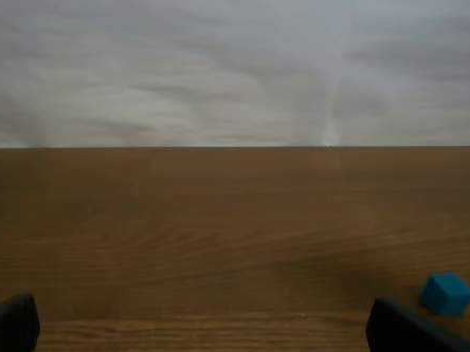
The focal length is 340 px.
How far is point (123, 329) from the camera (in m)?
0.298
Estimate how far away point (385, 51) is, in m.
0.570
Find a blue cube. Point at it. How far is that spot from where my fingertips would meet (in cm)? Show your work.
Where the fingertips would meet: at (199, 317), depth ~ 9.6 cm
Blue cube: at (449, 293), depth ~ 30.3 cm
Forward = object depth - fingertip depth = 30.3 - 9.6 = 20.7 cm
Right of the fingertips ~ 22.3 cm
Down from the fingertips ~ 5.5 cm
Distance = sqrt(forward**2 + right**2 + down**2) = sqrt(20.7**2 + 22.3**2 + 5.5**2) = 30.9 cm
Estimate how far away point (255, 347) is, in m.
0.283
